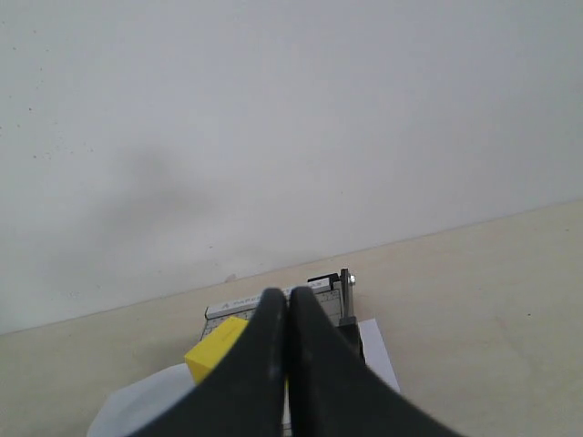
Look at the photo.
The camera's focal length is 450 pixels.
Check the photo: how much farther is the point at column 278, row 123 than the point at column 195, row 374?
A) 400 mm
B) 226 mm
C) 707 mm
B) 226 mm

How far apart are the point at column 179, row 22 and the cube @ column 213, row 350 in real space, point to point?
A) 263 mm
B) 414 mm
B) 414 mm

Please report how much more distance separates the camera from the point at column 179, row 22 than from the cube @ column 213, row 350.
A) 79 mm
B) 52 mm
C) 122 mm
D) 187 mm
D) 187 mm

Guess how far the point at column 228, row 342 is from the lens.
A) 402 mm
B) 753 mm
C) 214 mm
A) 402 mm

How far back from the lens is the point at column 495, row 85?
A) 586 mm
B) 906 mm
A) 586 mm

As seen in the photo, which lies farther from the camera: the point at column 406, row 414 or the point at column 291, row 259?
A) the point at column 291, row 259
B) the point at column 406, row 414
A) the point at column 291, row 259

